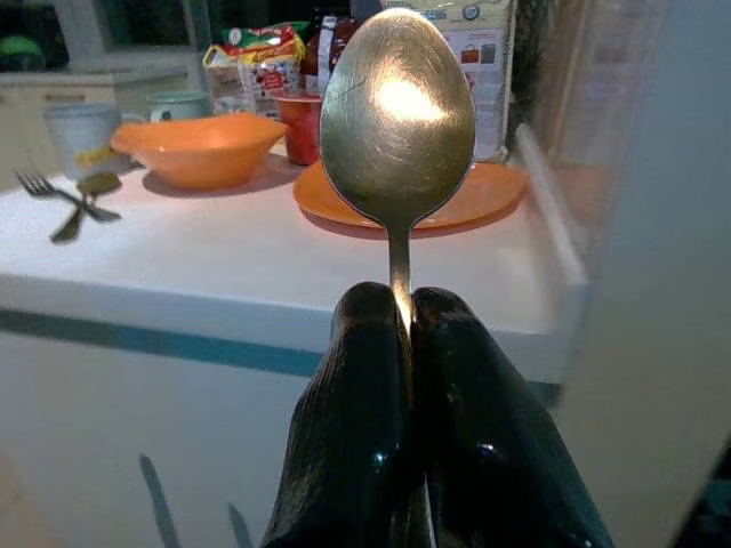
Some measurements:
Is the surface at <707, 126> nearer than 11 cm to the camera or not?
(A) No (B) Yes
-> (A)
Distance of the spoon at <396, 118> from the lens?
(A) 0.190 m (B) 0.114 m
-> (B)
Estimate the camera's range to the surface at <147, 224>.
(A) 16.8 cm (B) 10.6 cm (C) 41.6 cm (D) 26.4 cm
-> (C)
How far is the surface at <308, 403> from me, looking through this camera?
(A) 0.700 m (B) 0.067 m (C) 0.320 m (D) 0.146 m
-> (B)
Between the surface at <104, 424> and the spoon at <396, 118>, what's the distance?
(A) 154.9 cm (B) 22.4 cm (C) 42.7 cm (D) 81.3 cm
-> (C)
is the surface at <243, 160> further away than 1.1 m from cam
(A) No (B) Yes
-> (A)
